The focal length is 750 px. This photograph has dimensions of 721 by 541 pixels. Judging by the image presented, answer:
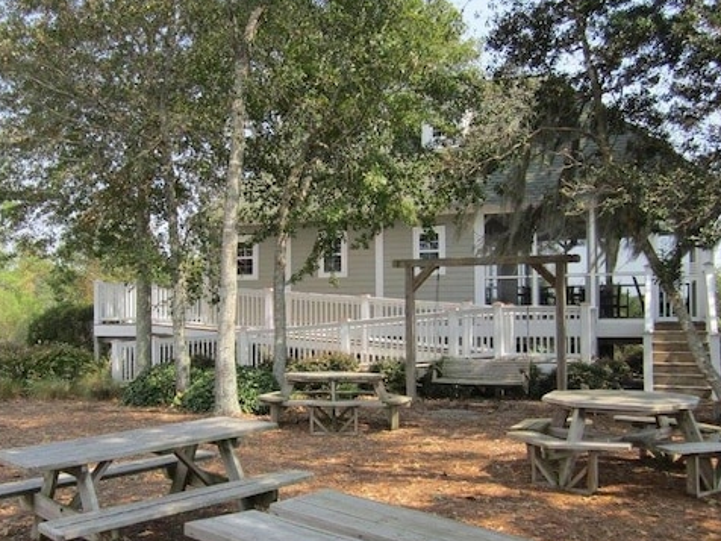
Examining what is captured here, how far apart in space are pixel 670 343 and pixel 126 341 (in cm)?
1199

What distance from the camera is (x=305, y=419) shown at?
36.9 feet

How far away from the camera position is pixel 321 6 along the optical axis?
11.3 meters

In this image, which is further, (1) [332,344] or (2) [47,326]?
(2) [47,326]

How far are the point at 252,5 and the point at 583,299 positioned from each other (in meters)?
10.2

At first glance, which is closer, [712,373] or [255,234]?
[712,373]

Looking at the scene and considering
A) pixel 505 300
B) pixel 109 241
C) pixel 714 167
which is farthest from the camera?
pixel 505 300

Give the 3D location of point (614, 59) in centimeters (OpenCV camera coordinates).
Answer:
(352, -293, 1077)

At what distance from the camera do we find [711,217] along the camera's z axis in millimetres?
9673

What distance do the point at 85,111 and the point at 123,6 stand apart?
2142 millimetres

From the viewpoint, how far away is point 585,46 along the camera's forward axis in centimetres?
1093

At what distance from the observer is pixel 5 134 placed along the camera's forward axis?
12.7 metres

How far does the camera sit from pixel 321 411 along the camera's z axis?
35.0 feet

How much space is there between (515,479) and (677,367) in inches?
278

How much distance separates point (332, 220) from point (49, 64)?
5.32 m

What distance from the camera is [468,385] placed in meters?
13.7

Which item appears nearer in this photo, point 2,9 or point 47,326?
point 2,9

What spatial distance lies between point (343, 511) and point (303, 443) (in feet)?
16.1

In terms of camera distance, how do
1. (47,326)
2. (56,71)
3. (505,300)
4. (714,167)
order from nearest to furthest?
(714,167) < (56,71) < (505,300) < (47,326)

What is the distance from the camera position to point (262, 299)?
1644 centimetres

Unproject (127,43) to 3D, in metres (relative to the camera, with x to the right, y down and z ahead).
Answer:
(-3.87, -3.77, 12.37)

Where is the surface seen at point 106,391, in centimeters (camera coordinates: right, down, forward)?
(-500, 239, 1446)

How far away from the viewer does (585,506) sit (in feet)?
19.9
